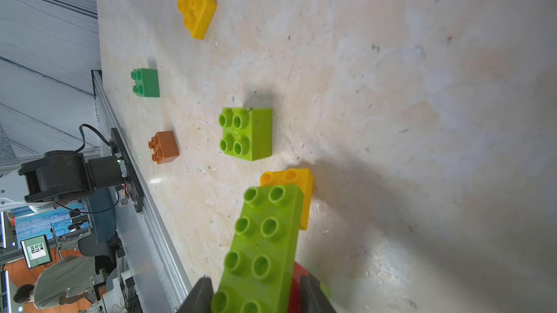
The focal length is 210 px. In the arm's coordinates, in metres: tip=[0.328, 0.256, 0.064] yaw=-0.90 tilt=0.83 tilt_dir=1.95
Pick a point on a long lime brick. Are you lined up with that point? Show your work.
Long lime brick: at (263, 255)
Going straight down, the gripper lands at: (258, 282)
Error right in the picture: about 0.005 m
Error up in the picture: about 0.016 m
Picture right, in the arm's axes = (cos(yaw), sin(yaw)) = (cos(-0.90), sin(-0.90)) = (0.622, -0.783)
Picture up, in the arm's axes = (-sin(yaw), cos(yaw)) = (0.783, 0.622)
Move = error right * picture right + error up * picture up = 0.005 * (0.622, -0.783) + 0.016 * (0.783, 0.622) = (0.016, 0.006) m
Target = tip + move = (0.328, 0.256) + (0.016, 0.006) = (0.344, 0.262) m
Length of the move = sqrt(0.016^2 + 0.006^2) = 0.017 m
Lined up (within 0.02 m)? 0.017 < 0.02, so yes
